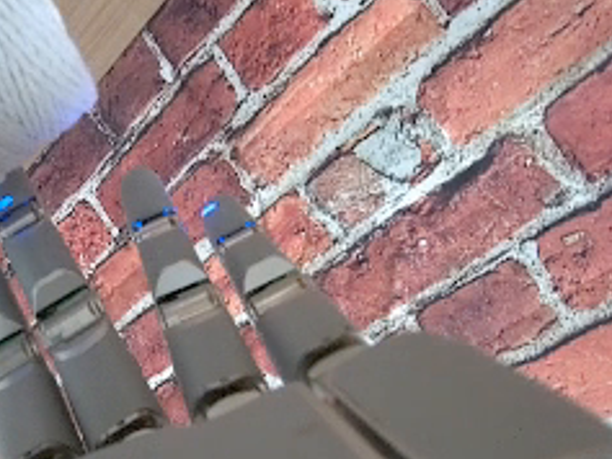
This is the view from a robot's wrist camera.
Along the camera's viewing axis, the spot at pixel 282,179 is 0.547 m out.
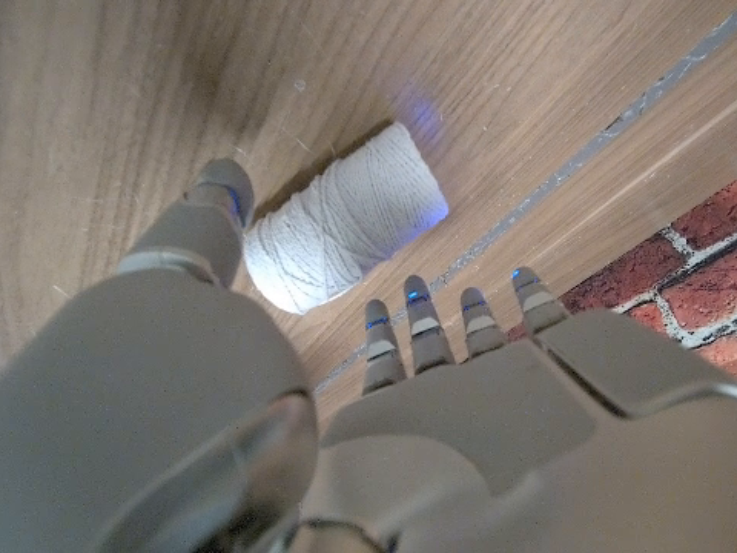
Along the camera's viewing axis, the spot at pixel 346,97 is 0.160 m out.
